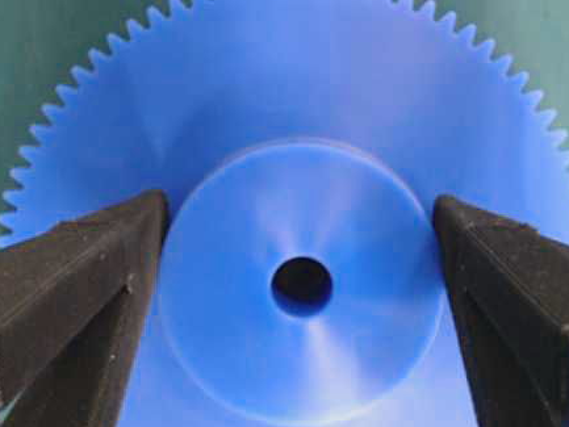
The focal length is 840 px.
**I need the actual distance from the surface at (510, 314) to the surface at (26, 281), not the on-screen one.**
6.6 centimetres.

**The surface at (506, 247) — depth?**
12.6 centimetres.

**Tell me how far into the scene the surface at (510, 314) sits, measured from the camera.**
11.6 centimetres.

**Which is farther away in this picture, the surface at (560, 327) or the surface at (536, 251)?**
The surface at (536, 251).

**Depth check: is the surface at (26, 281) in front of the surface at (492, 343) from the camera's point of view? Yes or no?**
Yes.

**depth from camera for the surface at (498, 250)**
12.7 centimetres.

